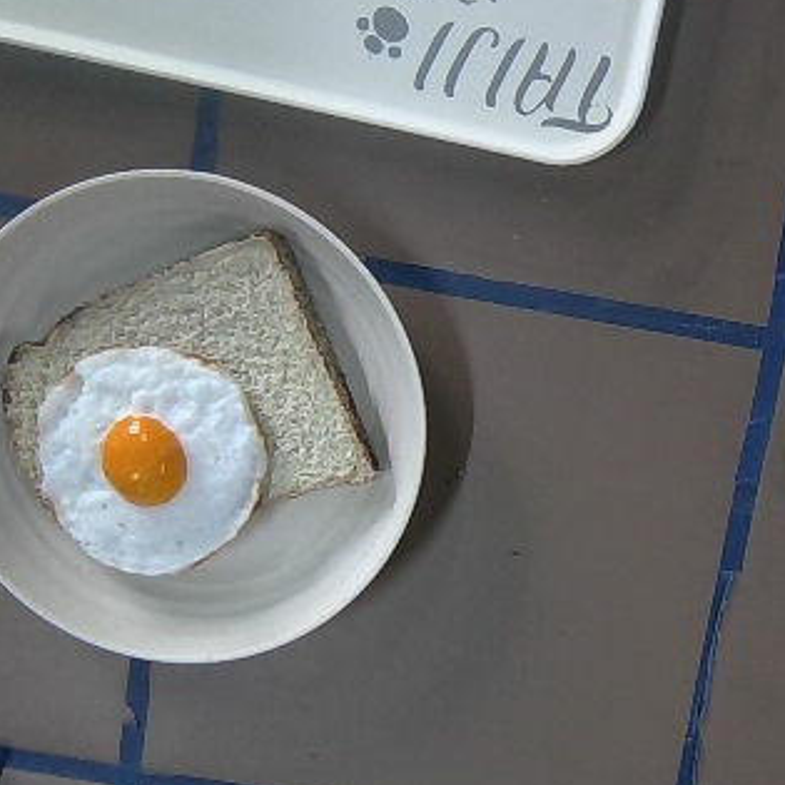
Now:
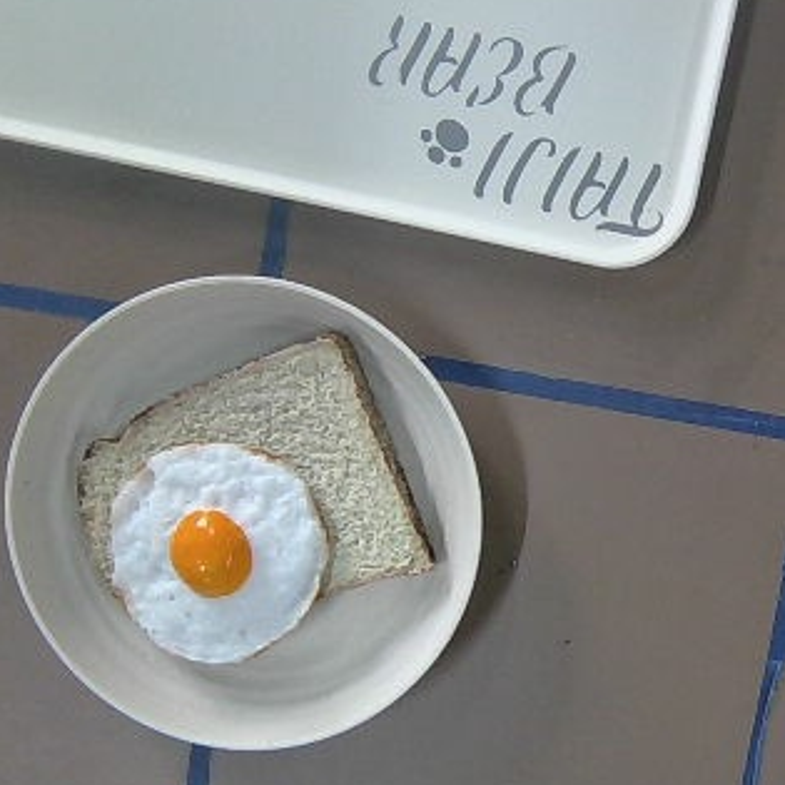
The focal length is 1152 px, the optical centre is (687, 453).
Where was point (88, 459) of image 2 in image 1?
[12, 364]
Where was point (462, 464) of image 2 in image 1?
[404, 370]
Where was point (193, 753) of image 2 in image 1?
[131, 667]
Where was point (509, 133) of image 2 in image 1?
[450, 22]
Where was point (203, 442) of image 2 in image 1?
[133, 345]
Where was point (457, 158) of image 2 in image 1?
[396, 48]
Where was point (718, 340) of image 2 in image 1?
[670, 242]
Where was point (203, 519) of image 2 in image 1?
[134, 425]
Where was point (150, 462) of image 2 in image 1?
[78, 366]
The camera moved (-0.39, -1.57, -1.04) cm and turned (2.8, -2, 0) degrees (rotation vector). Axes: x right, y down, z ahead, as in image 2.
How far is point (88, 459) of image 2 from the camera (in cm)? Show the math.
Same point in image 1: (12, 364)
Lens distortion: small
Without the rotation = (12, 364) rotated by (-2.8, 2, 0) degrees = (67, 422)
Parallax in y = 422 - 459 = -37 px
Pixels from centre = 422 - 453 = -31 px
Depth = (focal length * move down - pixels from centre * move ahead) / parallax = (1152 * (-1.57) - (-31) * (-1.04)) / (-37) = (-1808.64 - 32.24) / (-37) = -1840.88 / (-37) = 49.8 cm
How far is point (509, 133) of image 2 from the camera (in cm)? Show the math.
Same point in image 1: (450, 22)
Lens distortion: small
Without the rotation = (450, 22) rotated by (-2.8, 2, 0) degrees = (495, 88)
Parallax in y = 88 - 133 = -45 px
Pixels from centre = 88 - 453 = -365 px
Depth = (focal length * move down - pixels from centre * move ahead) / parallax = (1152 * (-1.57) - (-365) * (-1.04)) / (-45) = (-1808.64 - 379.6) / (-45) = -2188.24 / (-45) = 48.6 cm
